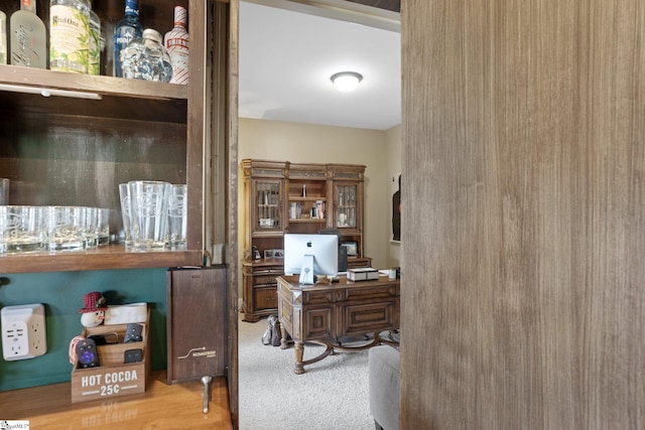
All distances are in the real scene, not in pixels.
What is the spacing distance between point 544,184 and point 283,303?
2927mm

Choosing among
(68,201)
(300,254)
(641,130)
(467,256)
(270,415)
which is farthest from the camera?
(300,254)

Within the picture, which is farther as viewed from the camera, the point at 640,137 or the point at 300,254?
the point at 300,254

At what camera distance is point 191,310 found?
965 millimetres

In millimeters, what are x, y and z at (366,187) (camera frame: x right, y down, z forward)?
(714, -443, 5418)

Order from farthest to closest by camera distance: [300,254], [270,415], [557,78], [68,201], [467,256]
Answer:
[300,254] > [270,415] > [68,201] > [467,256] > [557,78]

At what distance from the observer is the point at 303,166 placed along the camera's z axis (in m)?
4.67

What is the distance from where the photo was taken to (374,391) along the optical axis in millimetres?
2021

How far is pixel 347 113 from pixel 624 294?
442 cm

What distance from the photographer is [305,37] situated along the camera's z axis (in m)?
2.66

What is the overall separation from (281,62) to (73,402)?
294cm

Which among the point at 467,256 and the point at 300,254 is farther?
the point at 300,254

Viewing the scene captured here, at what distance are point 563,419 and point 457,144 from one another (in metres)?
0.57

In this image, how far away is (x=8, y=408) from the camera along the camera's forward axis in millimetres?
851

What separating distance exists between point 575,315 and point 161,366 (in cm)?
110

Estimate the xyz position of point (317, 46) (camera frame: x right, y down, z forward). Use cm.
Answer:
(-4, -142, 281)

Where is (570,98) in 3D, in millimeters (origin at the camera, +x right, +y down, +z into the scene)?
(406, -191, 544)

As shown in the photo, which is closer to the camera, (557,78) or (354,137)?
(557,78)

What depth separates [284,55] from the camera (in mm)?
2961

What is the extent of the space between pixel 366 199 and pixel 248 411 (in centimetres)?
369

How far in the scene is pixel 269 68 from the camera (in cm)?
322

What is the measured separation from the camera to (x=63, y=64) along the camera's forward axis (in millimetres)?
734

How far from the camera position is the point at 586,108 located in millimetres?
523
